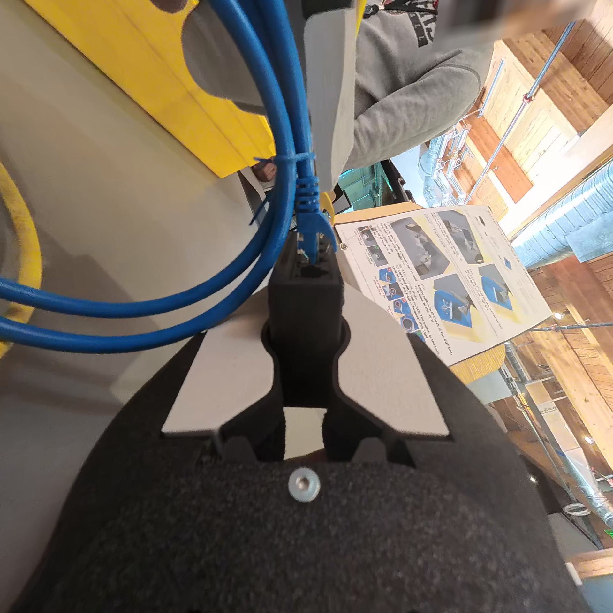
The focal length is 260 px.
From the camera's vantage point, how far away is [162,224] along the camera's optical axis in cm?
22.1

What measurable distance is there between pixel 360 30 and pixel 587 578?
6.748 meters

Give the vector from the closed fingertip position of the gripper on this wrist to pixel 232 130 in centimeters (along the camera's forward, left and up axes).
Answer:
(18.3, 9.3, 21.3)

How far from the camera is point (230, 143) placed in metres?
0.346

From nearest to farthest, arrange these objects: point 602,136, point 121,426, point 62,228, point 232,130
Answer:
point 121,426 → point 62,228 → point 232,130 → point 602,136

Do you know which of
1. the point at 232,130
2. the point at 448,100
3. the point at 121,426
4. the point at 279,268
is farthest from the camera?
the point at 448,100

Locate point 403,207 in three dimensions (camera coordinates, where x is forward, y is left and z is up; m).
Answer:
(0.502, -0.189, 0.193)

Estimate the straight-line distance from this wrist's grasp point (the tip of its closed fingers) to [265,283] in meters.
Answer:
0.244

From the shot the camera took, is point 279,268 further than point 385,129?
No

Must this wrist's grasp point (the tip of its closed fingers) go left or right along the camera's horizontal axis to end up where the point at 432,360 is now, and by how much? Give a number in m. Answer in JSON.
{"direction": "right", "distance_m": 0.041}

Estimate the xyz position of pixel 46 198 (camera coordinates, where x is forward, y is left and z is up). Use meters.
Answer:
(0.137, 0.138, 0.057)

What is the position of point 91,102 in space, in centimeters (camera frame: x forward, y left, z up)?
(20.2, 16.9, 16.0)

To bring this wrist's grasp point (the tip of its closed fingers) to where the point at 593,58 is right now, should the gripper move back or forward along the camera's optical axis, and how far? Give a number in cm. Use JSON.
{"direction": "forward", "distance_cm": 212.2}

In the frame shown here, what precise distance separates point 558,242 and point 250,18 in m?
3.287

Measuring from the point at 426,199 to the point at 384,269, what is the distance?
5346 mm

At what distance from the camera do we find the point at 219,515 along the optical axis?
45mm

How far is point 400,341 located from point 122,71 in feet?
1.093

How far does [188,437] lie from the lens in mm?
61

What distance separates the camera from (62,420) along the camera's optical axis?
0.343ft

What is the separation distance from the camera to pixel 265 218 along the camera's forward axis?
8.6 cm

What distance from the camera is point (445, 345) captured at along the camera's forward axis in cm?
41.5

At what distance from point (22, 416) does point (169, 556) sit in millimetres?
98

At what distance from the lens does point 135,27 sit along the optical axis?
0.207m

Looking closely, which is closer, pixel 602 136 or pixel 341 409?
pixel 341 409

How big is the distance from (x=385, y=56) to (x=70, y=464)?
989mm

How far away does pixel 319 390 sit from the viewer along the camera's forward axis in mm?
95

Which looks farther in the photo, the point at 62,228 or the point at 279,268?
the point at 62,228
